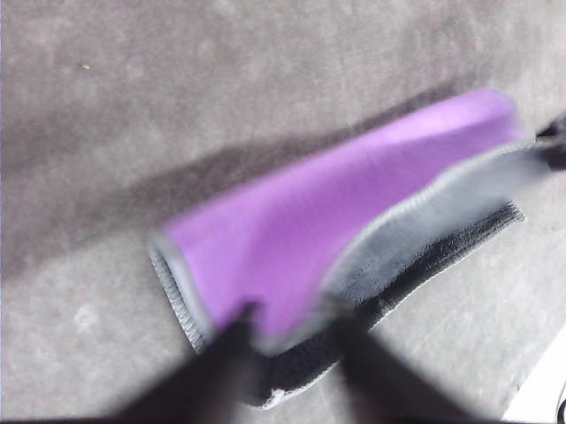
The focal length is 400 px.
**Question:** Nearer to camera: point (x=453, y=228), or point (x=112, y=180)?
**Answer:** point (x=112, y=180)

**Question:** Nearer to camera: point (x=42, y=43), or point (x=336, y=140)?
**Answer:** point (x=42, y=43)

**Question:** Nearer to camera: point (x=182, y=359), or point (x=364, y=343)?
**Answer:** point (x=364, y=343)

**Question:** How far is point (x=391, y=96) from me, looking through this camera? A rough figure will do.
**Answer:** about 25 centimeters

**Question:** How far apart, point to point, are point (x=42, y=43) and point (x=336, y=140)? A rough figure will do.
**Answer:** about 14 centimeters

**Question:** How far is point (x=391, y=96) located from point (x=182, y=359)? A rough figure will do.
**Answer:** about 19 centimeters

